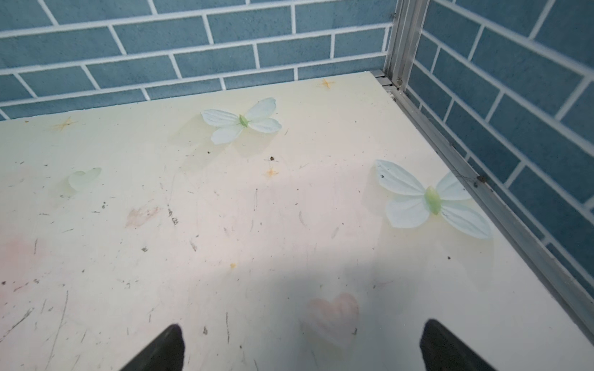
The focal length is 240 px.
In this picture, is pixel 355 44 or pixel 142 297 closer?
pixel 142 297

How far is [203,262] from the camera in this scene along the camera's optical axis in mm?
197

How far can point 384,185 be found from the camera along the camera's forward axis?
9.61 inches

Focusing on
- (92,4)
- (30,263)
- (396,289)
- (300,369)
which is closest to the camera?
(300,369)

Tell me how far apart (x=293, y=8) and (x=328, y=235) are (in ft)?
1.058

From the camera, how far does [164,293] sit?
0.597 ft

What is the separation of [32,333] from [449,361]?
0.257 meters

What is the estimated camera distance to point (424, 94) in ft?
1.287

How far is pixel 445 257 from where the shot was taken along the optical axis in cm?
19.1

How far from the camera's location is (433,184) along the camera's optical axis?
24.2 centimetres

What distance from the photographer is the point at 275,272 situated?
0.189 meters

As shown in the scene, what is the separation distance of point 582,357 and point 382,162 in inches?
7.58

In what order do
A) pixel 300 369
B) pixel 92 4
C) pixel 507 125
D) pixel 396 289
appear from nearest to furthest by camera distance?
pixel 300 369 → pixel 396 289 → pixel 507 125 → pixel 92 4

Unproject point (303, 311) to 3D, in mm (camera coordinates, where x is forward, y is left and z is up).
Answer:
(169, -5, -84)

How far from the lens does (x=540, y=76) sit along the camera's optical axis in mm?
228

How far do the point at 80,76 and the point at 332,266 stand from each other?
456 mm

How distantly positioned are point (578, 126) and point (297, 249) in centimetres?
25.6

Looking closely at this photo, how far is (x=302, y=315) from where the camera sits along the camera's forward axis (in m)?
0.167

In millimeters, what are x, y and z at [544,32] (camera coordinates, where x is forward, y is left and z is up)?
(220, -220, 128)

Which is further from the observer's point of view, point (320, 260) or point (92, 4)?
point (92, 4)

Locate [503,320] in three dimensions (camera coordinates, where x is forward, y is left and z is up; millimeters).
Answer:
(159, -140, -86)

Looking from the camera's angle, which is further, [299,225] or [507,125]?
[507,125]

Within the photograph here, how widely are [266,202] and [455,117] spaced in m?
0.287
